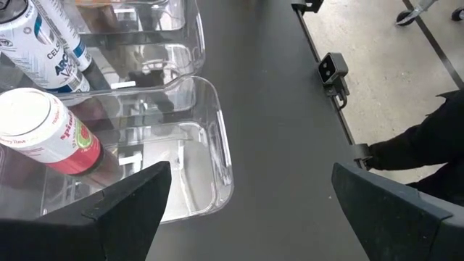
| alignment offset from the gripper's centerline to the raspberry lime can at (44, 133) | left by 20 centimetres and down by 2 centimetres |
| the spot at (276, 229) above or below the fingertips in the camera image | below |
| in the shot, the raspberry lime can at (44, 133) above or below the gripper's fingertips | above |
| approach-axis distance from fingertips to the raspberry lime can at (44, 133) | 12 centimetres |
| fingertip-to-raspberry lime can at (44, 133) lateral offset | left by 20 centimetres |
